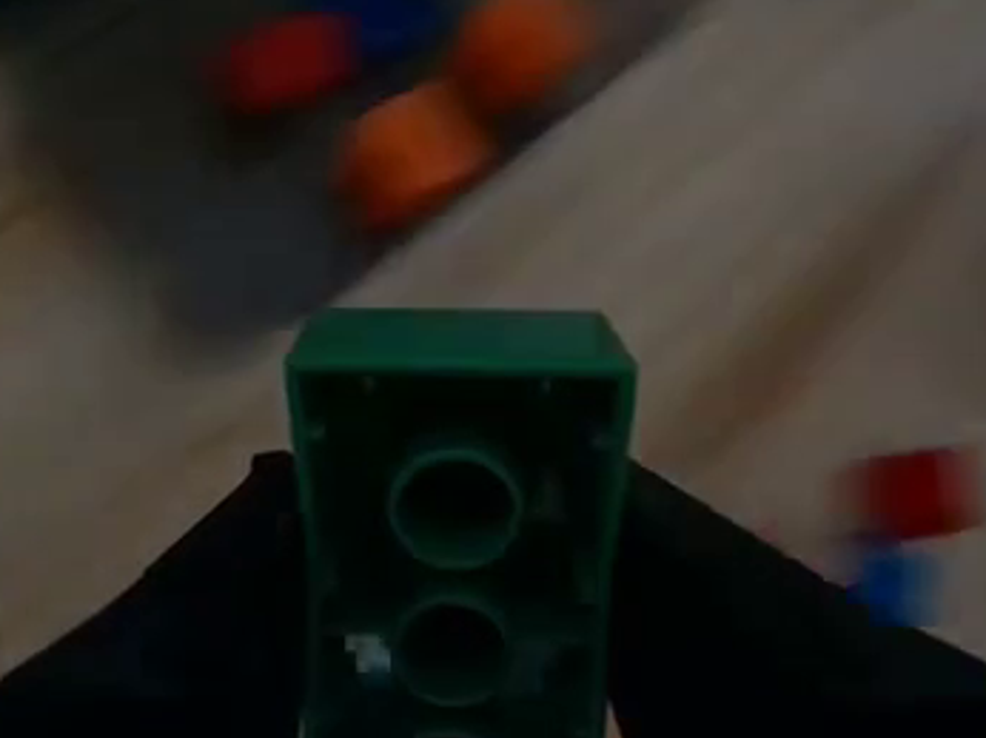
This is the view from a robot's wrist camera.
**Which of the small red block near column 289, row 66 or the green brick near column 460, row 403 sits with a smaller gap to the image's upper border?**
the small red block

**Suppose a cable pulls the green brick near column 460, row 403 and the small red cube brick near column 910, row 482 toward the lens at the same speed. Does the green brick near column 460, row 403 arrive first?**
yes

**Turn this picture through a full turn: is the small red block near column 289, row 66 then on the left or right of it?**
left

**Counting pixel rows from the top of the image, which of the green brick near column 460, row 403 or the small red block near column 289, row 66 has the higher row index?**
the green brick

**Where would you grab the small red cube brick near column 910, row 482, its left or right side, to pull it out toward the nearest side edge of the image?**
right

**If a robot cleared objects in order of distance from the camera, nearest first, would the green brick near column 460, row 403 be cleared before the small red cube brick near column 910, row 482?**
yes

